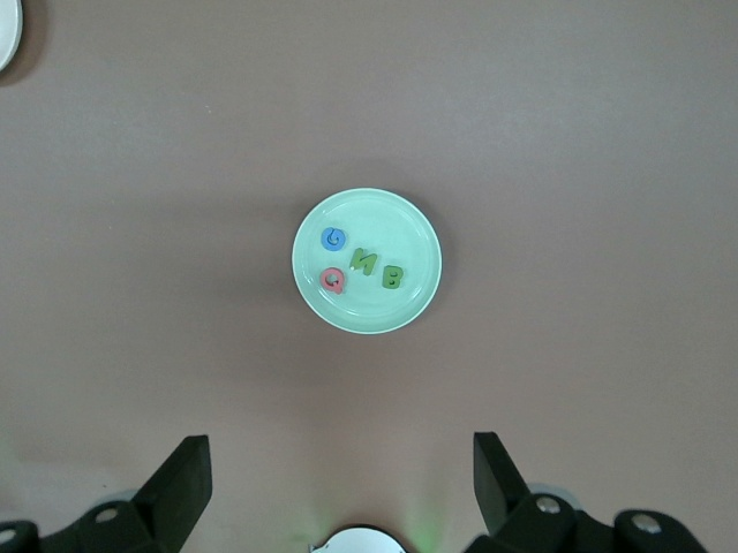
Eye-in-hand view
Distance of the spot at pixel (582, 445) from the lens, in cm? around 65.6 cm
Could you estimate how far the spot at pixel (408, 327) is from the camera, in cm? around 63.5 cm
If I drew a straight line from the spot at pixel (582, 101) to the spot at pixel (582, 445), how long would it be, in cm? around 48.0 cm
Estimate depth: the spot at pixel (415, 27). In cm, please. around 53.1 cm
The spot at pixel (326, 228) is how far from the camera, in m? around 0.601 m
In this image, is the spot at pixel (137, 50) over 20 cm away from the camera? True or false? true
